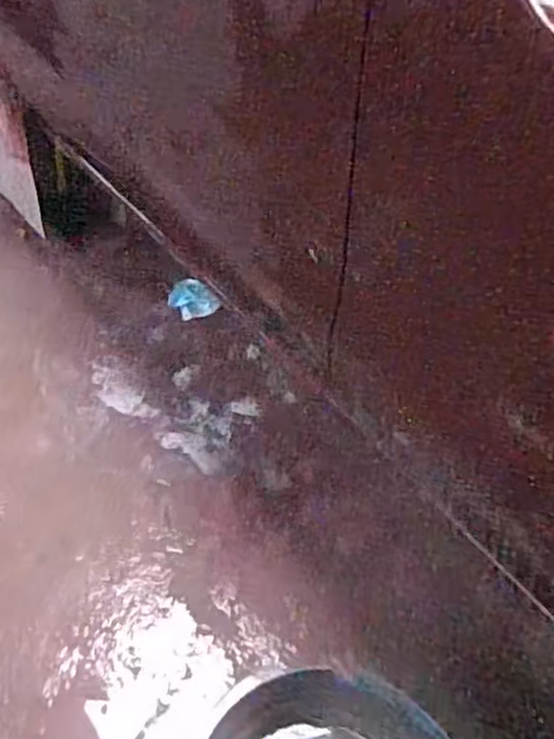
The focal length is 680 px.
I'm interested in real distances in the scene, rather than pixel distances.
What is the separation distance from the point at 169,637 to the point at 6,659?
0.193 metres

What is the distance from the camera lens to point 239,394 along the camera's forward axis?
1.135m

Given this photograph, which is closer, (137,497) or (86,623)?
(86,623)

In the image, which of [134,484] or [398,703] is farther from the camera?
[134,484]

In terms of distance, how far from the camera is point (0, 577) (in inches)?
34.53

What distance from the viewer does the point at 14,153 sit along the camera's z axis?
117.9 cm

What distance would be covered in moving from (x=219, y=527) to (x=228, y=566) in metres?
0.058

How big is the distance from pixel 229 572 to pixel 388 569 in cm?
20.6

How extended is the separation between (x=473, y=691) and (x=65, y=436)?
2.104 feet

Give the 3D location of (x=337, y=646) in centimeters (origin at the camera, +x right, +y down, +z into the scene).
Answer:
(6.6, 33.0, 87.7)

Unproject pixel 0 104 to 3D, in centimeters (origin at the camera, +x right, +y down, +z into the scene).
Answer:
(-48.7, -46.4, 110.4)

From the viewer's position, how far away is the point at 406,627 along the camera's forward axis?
0.883m

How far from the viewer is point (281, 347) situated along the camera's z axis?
3.849 feet

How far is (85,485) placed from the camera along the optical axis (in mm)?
994

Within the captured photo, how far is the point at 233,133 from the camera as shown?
3.664ft

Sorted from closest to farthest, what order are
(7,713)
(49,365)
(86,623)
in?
(7,713), (86,623), (49,365)

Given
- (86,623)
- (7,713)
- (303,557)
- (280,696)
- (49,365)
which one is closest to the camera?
(280,696)

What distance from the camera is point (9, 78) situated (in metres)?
1.033

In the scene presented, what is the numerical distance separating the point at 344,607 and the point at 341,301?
0.477 meters

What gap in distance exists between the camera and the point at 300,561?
950 mm

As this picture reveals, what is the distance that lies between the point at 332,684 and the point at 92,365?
2.248ft

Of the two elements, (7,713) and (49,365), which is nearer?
(7,713)

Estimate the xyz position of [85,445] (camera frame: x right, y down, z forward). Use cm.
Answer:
(-30.3, 11.8, 104.9)
